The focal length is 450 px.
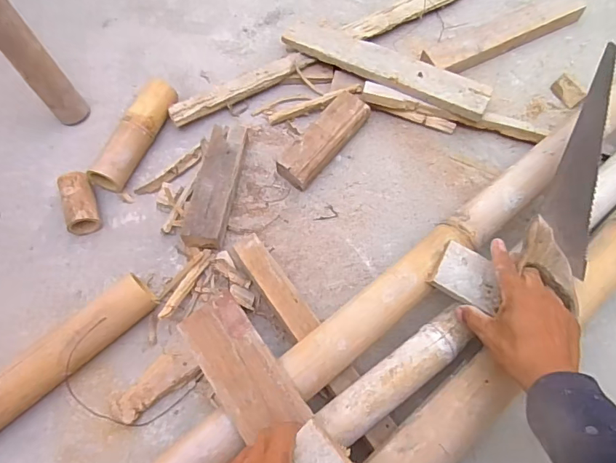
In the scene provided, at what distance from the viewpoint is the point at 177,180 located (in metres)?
0.78

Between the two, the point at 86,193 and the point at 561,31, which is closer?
the point at 86,193

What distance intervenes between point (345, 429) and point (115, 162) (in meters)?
0.54

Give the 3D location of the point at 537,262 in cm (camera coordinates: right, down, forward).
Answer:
(27.1, 3.6, 53.1)

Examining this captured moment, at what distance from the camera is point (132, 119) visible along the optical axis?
76.2cm

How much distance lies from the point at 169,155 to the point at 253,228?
8.61 inches

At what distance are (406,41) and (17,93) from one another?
2.488 feet

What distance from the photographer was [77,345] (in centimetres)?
60.7

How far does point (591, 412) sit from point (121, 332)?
1.882ft

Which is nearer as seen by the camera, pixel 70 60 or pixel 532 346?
pixel 532 346

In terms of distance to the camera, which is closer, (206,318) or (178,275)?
(206,318)

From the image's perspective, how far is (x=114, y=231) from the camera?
75.4cm

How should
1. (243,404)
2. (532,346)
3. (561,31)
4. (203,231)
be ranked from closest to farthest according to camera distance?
(532,346) → (243,404) → (203,231) → (561,31)

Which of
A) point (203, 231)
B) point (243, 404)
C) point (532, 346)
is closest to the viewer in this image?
point (532, 346)

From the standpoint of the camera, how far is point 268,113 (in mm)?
831

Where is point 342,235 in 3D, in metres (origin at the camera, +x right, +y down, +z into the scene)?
(0.056, 0.006, 0.741)

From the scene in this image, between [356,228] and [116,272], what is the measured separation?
39.5cm

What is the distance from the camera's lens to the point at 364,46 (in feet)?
2.73

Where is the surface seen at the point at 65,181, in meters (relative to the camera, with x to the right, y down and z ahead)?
(-0.395, -0.082, 0.733)

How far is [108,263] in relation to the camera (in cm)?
73.6

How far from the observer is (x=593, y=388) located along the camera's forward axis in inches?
16.17

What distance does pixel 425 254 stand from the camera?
603 mm

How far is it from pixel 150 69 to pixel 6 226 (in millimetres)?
387
